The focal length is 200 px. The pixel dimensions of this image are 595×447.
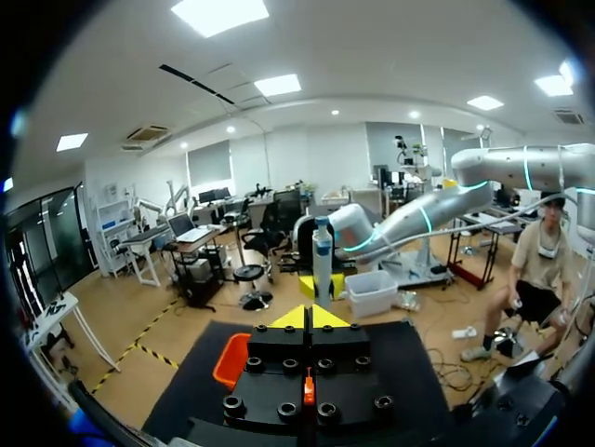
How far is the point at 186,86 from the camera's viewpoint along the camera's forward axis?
159.8cm

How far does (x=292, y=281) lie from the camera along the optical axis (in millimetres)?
2317

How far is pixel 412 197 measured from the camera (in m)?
4.199

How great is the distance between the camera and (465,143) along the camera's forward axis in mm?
4047

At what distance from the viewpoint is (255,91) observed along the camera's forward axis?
2.373 meters

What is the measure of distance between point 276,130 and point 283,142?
0.388 meters

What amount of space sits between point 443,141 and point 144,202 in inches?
267.34

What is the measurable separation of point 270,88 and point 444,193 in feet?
9.252

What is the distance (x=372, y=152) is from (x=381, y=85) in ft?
7.891

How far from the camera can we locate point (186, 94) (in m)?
1.812

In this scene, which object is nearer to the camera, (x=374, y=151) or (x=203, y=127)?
(x=203, y=127)

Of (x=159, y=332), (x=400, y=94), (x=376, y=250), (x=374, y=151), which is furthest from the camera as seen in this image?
(x=374, y=151)

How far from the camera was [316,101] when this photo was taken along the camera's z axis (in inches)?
114.36

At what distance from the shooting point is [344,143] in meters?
4.628

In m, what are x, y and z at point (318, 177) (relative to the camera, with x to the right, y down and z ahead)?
(0.291, -1.414, 4.926)

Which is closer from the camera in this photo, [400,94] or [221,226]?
[221,226]

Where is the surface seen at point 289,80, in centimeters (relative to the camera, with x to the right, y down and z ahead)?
(-23.8, -206.9, 209.8)

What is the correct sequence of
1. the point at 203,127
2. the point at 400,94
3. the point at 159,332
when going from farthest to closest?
the point at 203,127
the point at 400,94
the point at 159,332

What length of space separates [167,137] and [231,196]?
247.3 centimetres

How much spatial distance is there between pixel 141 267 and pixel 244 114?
3.547 m

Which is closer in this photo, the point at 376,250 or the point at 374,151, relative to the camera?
the point at 376,250

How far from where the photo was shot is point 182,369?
0.378 metres

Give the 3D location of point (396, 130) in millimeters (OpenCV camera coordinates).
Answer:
(2388, -2719, 4386)
